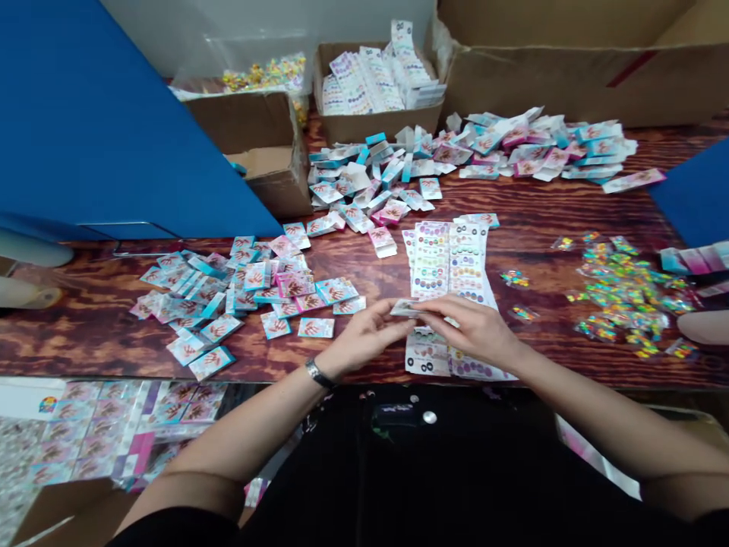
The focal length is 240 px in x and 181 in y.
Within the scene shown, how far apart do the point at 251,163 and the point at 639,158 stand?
97.5 centimetres

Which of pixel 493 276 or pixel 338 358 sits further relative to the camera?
pixel 493 276

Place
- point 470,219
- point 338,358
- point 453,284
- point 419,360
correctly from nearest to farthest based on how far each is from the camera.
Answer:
point 338,358 < point 419,360 < point 453,284 < point 470,219

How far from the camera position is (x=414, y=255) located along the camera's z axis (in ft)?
1.57

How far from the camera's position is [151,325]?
1.463 ft

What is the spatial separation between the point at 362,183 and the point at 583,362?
594mm

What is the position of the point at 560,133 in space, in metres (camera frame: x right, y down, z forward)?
(0.430, -0.408, 0.515)

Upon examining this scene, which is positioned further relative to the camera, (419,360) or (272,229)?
(272,229)

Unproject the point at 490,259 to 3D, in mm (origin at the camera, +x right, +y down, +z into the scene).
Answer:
(256, -39, 480)

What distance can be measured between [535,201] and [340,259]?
1.558 ft

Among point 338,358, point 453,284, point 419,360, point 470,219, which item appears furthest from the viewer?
point 470,219

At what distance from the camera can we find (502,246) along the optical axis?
49.2 centimetres

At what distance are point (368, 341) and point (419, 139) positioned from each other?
0.56 metres

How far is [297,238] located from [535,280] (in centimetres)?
48.2

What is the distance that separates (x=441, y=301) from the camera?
0.28 m

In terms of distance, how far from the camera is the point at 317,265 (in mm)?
487

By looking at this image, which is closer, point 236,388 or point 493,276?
point 493,276

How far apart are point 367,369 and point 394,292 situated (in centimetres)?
18.5

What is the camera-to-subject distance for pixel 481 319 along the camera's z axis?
0.824 feet

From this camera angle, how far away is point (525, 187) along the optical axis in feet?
1.84

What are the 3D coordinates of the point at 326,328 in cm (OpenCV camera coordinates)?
(-6.6, 12.9, 41.6)

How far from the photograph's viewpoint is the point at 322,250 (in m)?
0.50

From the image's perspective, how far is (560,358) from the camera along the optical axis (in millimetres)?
398
